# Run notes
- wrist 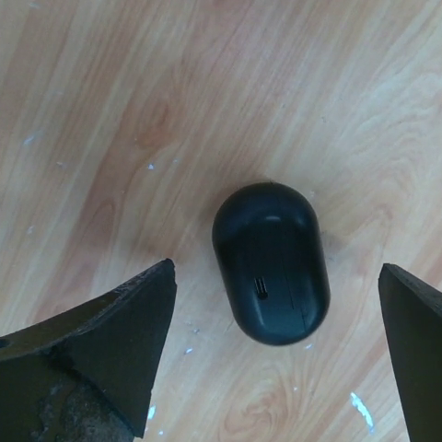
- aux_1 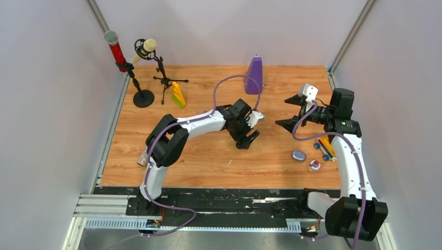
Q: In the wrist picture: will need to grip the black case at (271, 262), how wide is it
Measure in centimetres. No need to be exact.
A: 4
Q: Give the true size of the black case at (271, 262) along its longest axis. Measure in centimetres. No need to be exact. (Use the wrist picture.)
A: 6
